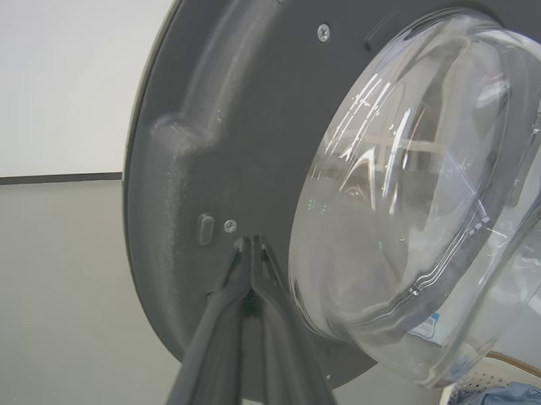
Query: ok so the spot at pixel (140,361) and the spot at pixel (534,391), which one is further away from the camera in this shot
Result: The spot at pixel (140,361).
Query: From where the camera stands, is the spot at pixel (537,318) or the spot at pixel (160,360) closer?
Result: The spot at pixel (537,318).
Query: I need the actual distance from the spot at pixel (160,360) to the spot at pixel (140,361), not the on-screen one.
Result: 4.2 cm.
